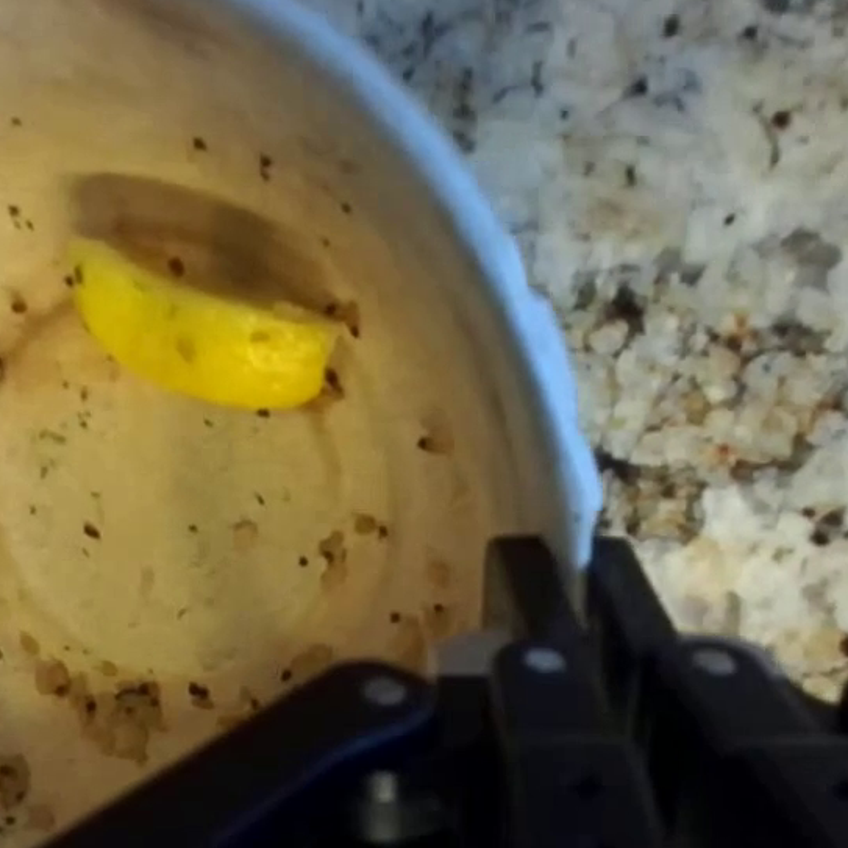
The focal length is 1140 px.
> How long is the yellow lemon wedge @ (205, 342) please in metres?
Approx. 0.052 m
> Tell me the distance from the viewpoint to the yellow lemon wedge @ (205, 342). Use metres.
Approx. 0.210 m
